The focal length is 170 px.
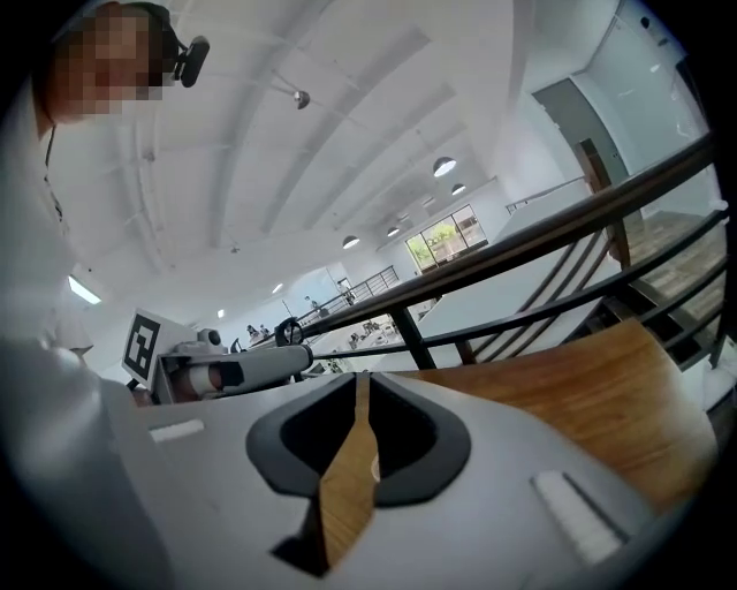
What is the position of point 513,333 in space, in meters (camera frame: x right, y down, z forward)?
(1.545, 0.418, 1.483)

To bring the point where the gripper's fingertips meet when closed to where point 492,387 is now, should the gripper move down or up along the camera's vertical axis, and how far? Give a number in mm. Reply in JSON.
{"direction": "down", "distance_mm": 212}

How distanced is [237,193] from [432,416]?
457.4 cm

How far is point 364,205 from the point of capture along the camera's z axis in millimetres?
5895

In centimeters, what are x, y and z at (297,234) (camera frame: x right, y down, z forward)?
(-220.8, -195.2, 544.7)

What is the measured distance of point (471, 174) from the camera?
14.831ft

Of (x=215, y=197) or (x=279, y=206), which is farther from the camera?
(x=279, y=206)

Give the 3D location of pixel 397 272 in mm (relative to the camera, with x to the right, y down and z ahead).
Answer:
(1294, -812, 6701)

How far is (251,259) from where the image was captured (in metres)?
4.595

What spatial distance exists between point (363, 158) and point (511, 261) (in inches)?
191.16

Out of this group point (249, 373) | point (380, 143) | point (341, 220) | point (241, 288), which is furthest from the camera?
point (341, 220)

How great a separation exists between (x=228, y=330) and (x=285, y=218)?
11.883 feet

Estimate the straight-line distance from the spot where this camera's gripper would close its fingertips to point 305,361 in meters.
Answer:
0.077

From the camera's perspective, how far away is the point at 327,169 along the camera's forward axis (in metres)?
3.813

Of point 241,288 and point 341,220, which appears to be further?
point 341,220

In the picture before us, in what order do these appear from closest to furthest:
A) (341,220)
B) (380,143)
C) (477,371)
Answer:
(477,371), (380,143), (341,220)

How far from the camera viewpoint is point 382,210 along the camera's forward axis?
6.260m

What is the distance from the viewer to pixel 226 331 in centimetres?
414.0

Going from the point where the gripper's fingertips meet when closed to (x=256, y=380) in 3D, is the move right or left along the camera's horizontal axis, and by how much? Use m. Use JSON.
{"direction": "left", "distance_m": 0.094}

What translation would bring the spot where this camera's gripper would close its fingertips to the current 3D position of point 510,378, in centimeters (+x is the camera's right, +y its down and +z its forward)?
(41.7, 18.6, 27.2)

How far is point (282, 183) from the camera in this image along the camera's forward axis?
3.556 meters

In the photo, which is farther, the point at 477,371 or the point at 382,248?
the point at 382,248

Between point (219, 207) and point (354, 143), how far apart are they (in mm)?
3386

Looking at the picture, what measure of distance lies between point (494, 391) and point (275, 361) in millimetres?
536

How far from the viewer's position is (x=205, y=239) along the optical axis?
11.452ft

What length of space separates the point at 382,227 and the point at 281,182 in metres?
4.217

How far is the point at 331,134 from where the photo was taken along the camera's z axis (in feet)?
9.405
